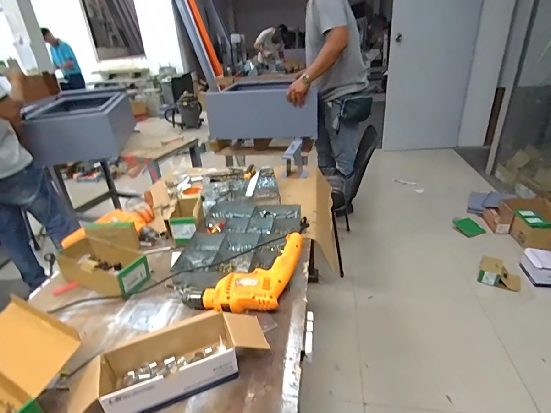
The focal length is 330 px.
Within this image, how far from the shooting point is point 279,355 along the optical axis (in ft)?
2.119

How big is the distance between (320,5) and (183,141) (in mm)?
1048

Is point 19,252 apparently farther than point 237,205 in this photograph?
Yes

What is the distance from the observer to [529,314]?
1477 millimetres

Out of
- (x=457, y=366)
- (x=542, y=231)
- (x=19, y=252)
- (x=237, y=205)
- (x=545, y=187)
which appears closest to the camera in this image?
(x=237, y=205)

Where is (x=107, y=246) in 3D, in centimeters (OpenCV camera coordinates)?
(-47.8, 11.4, 93.5)

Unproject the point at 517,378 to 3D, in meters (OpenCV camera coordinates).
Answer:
(0.936, 0.668, 1.271)

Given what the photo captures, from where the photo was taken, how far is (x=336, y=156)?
7.047 feet

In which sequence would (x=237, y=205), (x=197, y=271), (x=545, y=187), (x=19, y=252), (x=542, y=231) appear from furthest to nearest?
(x=545, y=187)
(x=542, y=231)
(x=19, y=252)
(x=237, y=205)
(x=197, y=271)

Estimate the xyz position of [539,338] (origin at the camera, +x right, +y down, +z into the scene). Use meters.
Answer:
(1.110, 0.554, 1.382)

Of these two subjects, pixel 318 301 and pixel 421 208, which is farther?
pixel 421 208

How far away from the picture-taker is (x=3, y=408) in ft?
1.907

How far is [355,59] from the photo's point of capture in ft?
6.153

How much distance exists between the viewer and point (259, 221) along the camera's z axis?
1.068 m

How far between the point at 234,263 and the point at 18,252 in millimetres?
1402

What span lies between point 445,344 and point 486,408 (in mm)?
249

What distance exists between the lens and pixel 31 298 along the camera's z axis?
0.868 m

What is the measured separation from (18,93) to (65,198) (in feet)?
2.458

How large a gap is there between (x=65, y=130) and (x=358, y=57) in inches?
70.21

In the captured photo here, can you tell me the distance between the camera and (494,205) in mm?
2176

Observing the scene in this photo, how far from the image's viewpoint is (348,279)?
1.741m

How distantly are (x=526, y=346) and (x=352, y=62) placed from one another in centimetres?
160.9
